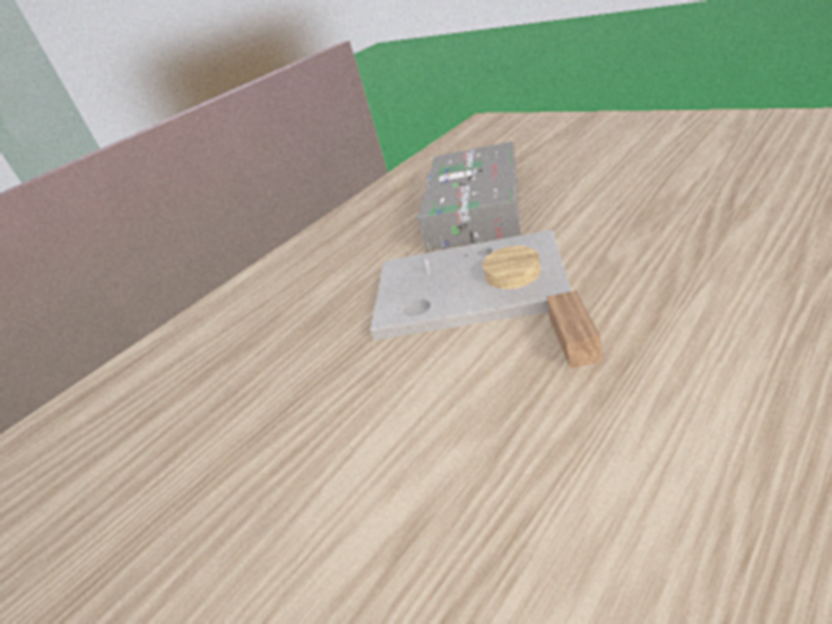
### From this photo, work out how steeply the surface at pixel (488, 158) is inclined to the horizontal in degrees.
0 degrees

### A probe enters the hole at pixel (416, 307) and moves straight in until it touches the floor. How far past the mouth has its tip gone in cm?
0.8 centimeters

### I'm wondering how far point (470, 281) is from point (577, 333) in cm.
12.4 centimeters

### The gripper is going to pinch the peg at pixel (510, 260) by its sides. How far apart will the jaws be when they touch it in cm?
4.6 centimeters

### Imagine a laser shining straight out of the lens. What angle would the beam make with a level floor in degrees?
34 degrees

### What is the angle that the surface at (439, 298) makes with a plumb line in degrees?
89 degrees

